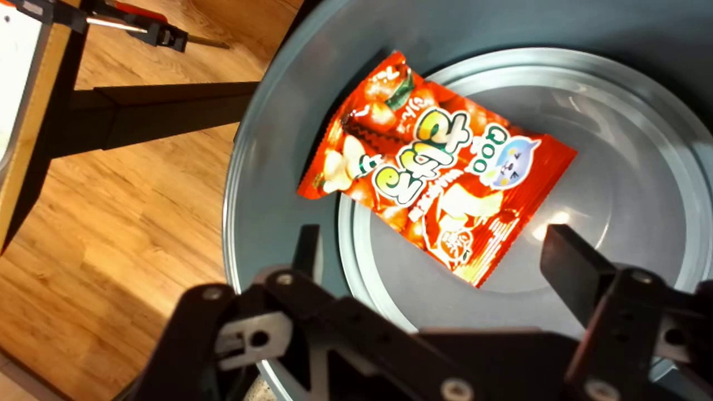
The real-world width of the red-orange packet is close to 8.8 cm.
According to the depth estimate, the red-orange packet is 23.3 cm from the camera.
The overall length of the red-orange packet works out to 12.8 cm.
